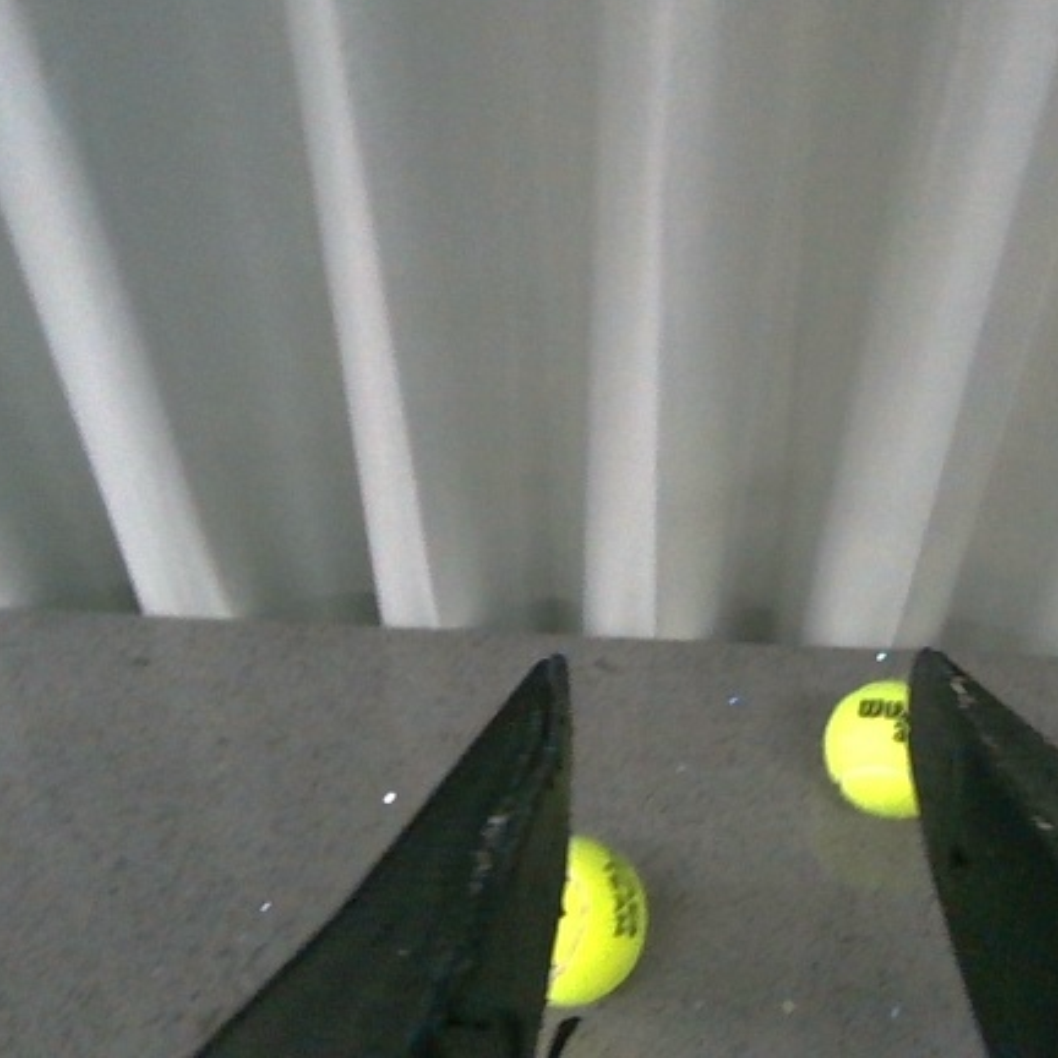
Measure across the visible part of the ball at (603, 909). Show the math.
True span ≈ 6.1 cm
Edge pixels: (589, 1003), (613, 851)
Span in the image = √((613 − 589)² + (1003 − 851)²) = 154 px
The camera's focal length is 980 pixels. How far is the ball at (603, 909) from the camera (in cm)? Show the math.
Depth = focal length × true span ÷ span in the image = 980 × 6.1 ÷ 154 = 38.8 cm
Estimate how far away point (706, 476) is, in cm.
55.2
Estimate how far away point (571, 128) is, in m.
0.454
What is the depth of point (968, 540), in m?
0.582
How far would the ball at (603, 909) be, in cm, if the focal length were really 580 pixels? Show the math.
Depth = focal length × true span ÷ span in the image = 580 × 6.1 ÷ 154 = 23.0 cm
